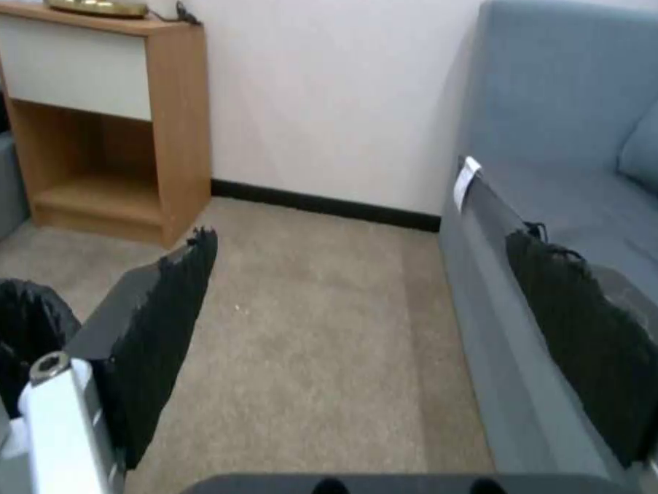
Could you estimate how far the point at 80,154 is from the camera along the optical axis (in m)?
1.154

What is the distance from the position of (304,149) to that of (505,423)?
0.878 metres

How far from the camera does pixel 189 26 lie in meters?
1.029

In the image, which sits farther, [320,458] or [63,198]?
[63,198]

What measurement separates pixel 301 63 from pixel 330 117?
155mm

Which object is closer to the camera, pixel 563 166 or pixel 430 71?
pixel 563 166

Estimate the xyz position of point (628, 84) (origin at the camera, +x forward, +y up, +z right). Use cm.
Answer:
(87.4, 30.6, 75.1)

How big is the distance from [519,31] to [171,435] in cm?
105.5

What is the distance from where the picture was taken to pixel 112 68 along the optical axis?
86.5 cm

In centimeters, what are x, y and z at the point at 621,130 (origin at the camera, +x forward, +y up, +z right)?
(89.6, 22.5, 75.1)

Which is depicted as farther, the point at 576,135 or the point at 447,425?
the point at 576,135

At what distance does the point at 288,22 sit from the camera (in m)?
1.092

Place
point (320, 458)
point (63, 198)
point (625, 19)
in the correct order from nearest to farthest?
point (320, 458), point (625, 19), point (63, 198)

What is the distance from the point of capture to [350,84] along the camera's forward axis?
3.715 feet

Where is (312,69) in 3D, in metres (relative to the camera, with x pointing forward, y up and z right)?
(1.130, 0.422, -0.052)

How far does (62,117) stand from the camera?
1078mm

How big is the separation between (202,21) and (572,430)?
120.2 centimetres

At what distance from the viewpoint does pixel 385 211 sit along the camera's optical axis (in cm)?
125.9

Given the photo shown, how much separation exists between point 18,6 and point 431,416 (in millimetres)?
1144

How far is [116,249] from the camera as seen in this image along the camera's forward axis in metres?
0.995

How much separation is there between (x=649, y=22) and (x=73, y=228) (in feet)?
5.127

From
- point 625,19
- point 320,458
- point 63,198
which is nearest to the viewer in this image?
point 320,458

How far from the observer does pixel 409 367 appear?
77.9 centimetres
